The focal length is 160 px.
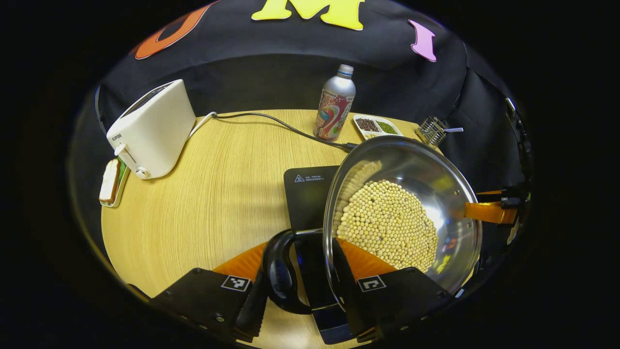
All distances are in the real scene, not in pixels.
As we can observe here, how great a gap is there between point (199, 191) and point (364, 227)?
0.255 m

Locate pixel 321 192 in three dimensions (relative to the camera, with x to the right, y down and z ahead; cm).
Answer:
(1.7, 2.3, 19.8)

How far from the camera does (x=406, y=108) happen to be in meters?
0.494

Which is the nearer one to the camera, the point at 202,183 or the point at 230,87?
the point at 202,183

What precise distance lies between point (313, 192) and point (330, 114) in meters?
0.168

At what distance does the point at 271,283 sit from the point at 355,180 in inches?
6.08

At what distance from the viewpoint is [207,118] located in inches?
12.76

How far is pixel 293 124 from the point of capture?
1.121 feet

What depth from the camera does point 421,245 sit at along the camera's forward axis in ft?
0.519

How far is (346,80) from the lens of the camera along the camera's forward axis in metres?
0.207

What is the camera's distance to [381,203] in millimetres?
193

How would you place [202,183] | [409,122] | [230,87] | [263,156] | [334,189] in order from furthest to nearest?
[409,122], [230,87], [263,156], [202,183], [334,189]

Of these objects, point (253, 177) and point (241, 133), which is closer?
point (253, 177)

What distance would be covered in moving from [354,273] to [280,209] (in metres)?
0.160

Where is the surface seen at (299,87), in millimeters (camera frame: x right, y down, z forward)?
(-29, -325, 417)

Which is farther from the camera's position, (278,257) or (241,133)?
(241,133)

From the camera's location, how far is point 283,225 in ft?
0.679

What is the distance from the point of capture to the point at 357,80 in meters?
0.428

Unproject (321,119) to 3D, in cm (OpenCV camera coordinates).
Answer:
(2.4, -12.5, 28.0)

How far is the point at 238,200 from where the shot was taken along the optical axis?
217 millimetres

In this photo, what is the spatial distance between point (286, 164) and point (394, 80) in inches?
21.46

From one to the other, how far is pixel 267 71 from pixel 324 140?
0.308 meters

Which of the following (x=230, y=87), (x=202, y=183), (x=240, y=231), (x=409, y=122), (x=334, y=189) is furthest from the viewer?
(x=409, y=122)
